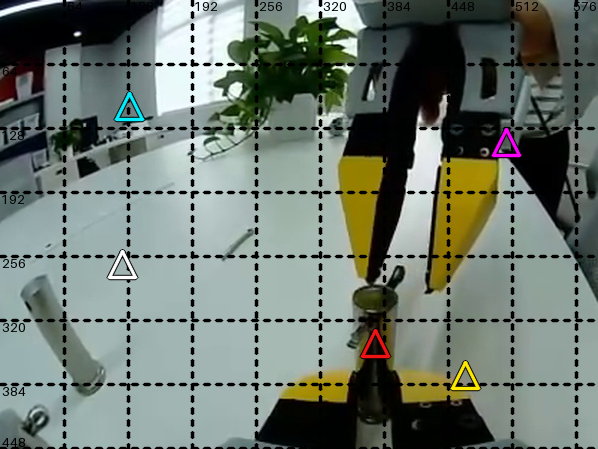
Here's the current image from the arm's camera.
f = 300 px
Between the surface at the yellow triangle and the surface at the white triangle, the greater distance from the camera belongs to the surface at the white triangle.
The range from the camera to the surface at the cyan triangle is 403.6 cm.
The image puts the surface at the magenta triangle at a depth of 9.4 cm.
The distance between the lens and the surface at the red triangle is 8.5 cm.
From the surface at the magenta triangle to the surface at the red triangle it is 9.0 cm.
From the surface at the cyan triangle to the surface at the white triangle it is 496.6 cm.
